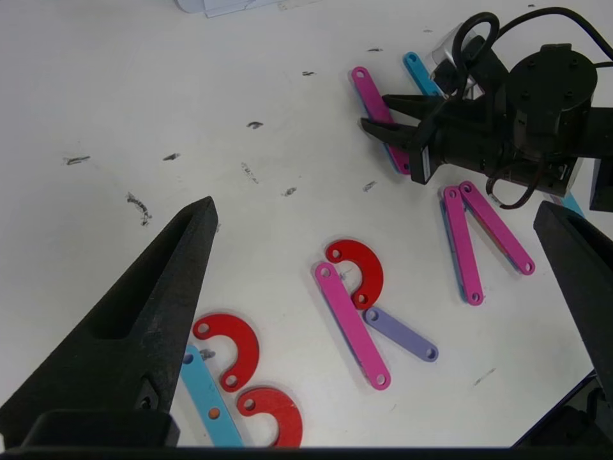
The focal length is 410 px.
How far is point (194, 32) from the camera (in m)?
0.419
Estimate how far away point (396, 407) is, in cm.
39.5
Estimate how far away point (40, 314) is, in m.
0.324
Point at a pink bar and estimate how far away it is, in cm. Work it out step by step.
Position in the image: (326, 275)
Edges: (320, 263), (384, 388)
Size in the image = sqrt((384 - 320)^2 + (388 - 263)^2) = 140 px
Actual size ≈ 13.1 cm
Depth = focal length * actual size / size in the image = 410 * 13.1 / 140 = 38.4 cm
